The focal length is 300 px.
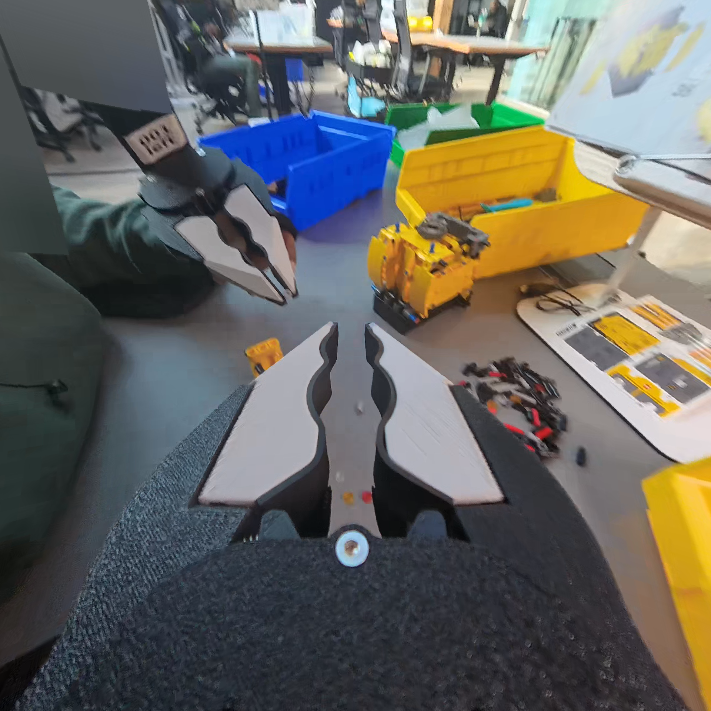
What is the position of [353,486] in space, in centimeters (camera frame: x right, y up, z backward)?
(-0.2, -10.2, -23.4)

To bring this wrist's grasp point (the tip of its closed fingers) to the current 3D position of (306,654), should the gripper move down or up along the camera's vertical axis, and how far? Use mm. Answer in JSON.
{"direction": "down", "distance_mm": 55}

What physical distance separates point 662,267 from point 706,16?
2.11 metres

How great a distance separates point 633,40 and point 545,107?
5921 mm

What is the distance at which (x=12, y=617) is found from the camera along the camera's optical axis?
18.0cm

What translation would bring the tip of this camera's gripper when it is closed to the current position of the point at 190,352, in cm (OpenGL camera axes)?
(-17.8, -1.1, -16.8)

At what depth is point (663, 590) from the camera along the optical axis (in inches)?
7.67

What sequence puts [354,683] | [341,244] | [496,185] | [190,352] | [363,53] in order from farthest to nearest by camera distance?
1. [363,53]
2. [496,185]
3. [341,244]
4. [190,352]
5. [354,683]

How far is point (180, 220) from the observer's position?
8.90 inches

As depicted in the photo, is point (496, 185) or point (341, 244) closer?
point (341, 244)

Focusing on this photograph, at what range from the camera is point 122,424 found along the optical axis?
0.26 metres

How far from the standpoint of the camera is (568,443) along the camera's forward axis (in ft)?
0.85

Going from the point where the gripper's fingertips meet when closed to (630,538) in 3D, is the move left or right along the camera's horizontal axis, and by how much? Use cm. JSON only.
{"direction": "right", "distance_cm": 19.7}

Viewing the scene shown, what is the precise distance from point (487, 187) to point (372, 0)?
14.421 feet

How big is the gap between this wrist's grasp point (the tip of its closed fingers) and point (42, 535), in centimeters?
25.4

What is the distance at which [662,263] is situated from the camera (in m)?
1.72

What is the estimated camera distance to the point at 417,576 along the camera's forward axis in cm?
4.8

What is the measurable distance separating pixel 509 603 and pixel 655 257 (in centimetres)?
249.4

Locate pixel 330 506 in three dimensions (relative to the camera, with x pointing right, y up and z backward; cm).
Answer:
(-1.9, -11.3, -22.3)

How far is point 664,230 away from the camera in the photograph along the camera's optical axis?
194.3cm

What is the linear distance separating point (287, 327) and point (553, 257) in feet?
1.22

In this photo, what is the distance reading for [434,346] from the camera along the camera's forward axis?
332mm

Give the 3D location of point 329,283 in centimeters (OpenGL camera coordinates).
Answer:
(-3.5, 9.7, -40.6)

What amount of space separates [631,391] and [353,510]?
0.950ft

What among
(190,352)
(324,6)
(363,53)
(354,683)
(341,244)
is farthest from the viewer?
(324,6)

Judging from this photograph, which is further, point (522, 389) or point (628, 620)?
point (522, 389)

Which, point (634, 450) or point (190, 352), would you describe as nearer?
point (634, 450)
